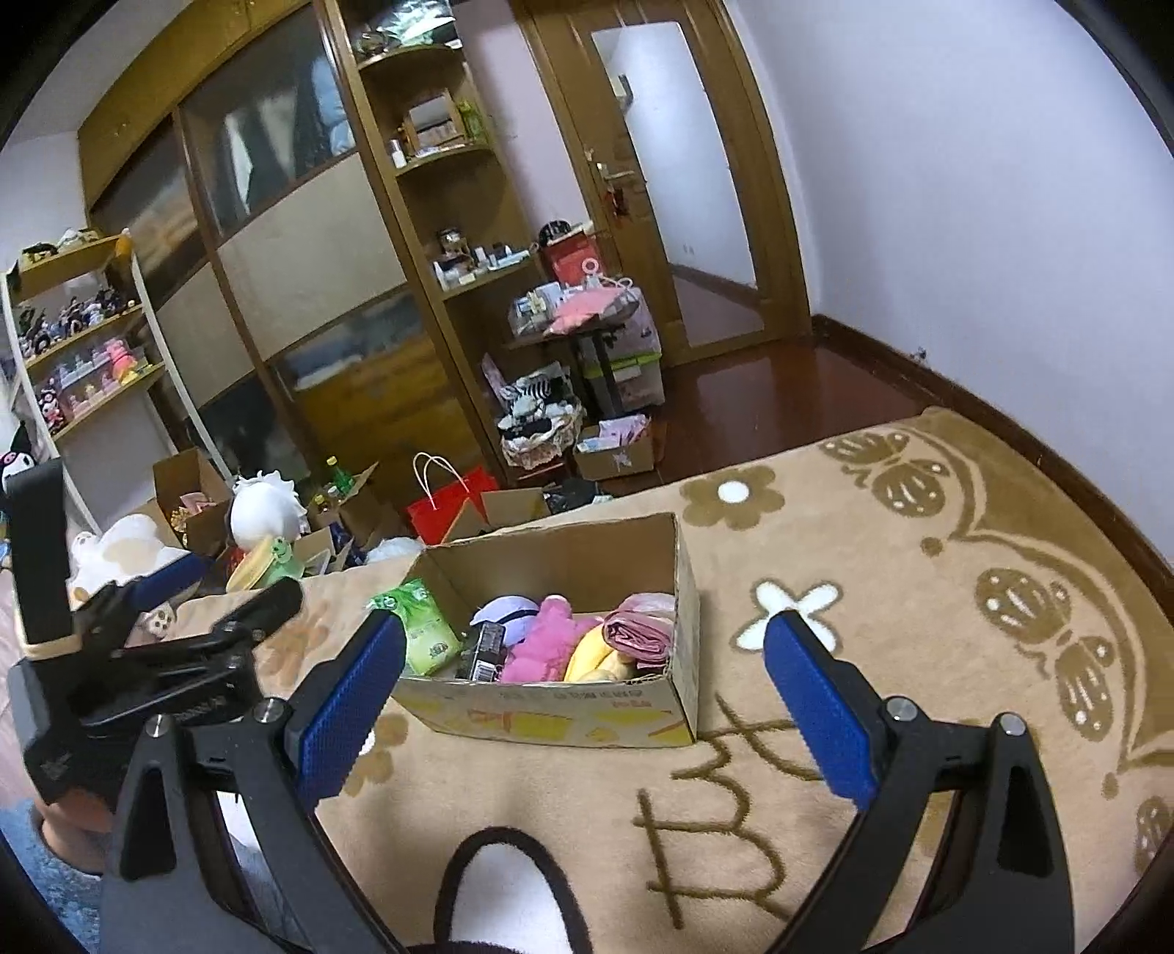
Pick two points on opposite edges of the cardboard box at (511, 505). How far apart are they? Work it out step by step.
Real span ≈ 21.4 cm
Edge pixels: (453, 521), (544, 497)
Apparent span = √((544 - 453)² + (521 - 497)²) = 94 px
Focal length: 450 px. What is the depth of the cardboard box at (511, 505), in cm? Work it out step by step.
Depth = focal length · real span / apparent span = 450 · 21.4 / 94 = 102.4 cm
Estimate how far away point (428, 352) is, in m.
1.396
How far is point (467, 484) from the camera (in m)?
1.067
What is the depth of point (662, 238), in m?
1.761
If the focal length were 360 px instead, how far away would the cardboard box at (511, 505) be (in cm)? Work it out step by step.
Depth = focal length · real span / apparent span = 360 · 21.4 / 94 = 82.0 cm
